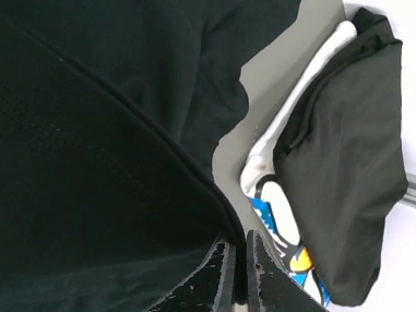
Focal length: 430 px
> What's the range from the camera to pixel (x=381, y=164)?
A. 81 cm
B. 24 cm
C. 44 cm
C
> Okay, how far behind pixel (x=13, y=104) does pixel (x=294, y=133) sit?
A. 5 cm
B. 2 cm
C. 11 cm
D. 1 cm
C
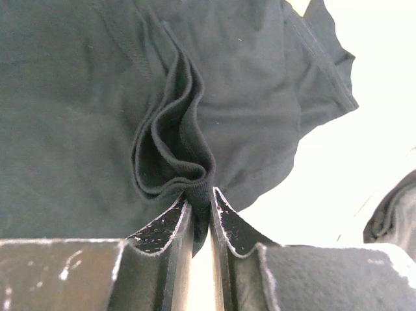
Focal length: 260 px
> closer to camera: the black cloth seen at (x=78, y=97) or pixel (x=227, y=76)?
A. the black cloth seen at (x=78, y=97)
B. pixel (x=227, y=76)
A
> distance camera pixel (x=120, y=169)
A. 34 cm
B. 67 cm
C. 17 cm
C
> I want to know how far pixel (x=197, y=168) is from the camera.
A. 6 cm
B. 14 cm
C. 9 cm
B
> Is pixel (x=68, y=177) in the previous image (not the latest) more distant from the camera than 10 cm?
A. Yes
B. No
A
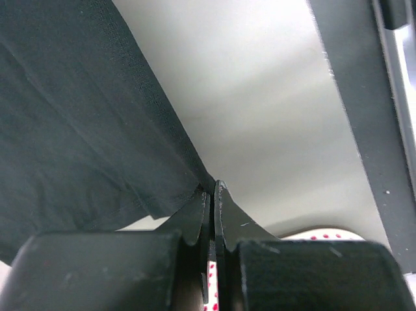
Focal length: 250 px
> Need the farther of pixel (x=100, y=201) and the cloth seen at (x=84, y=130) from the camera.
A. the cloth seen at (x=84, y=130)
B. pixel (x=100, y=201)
B
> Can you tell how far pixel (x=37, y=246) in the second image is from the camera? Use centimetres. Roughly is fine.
3 cm
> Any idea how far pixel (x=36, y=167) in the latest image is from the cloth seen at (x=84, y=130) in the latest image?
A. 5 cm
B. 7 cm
B
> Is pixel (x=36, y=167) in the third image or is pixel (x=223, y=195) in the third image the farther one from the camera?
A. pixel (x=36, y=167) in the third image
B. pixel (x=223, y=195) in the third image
A
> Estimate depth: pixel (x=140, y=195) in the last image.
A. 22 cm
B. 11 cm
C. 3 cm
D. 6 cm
A
